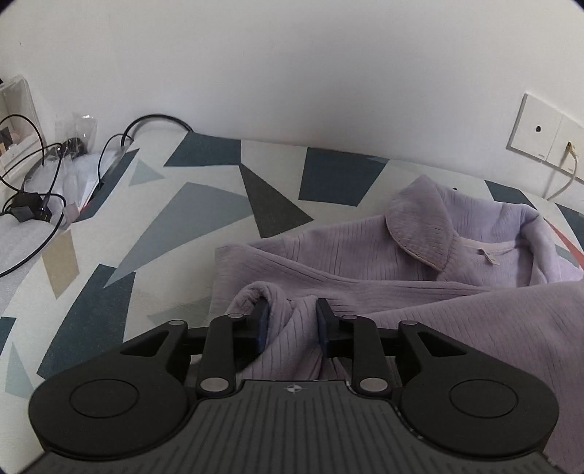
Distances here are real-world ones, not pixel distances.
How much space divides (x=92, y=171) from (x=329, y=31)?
1.256 feet

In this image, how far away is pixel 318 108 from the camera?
316 millimetres

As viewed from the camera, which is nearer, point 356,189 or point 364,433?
point 364,433

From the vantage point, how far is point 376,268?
0.627 ft

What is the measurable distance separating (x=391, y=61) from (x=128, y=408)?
14.12 inches

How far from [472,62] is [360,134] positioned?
18.6cm

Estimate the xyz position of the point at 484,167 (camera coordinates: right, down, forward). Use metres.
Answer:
(0.274, -0.107, 0.315)

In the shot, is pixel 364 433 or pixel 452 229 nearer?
pixel 364 433

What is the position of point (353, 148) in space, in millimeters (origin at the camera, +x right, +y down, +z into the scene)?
(78, -124, 344)

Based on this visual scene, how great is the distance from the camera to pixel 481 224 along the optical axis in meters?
0.219

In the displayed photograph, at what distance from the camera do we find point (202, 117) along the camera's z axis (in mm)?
347

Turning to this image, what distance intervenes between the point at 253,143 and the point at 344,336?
0.309m

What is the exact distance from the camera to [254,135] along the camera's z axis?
1.175 ft

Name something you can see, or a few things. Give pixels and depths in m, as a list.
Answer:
- white wall (292, 72): 0.288 m
- table (153, 233): 0.238 m
- collared garment (420, 262): 0.195 m

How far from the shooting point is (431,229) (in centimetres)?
19.9

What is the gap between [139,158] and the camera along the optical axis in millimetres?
326

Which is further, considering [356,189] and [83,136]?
[83,136]

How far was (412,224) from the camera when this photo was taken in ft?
0.676
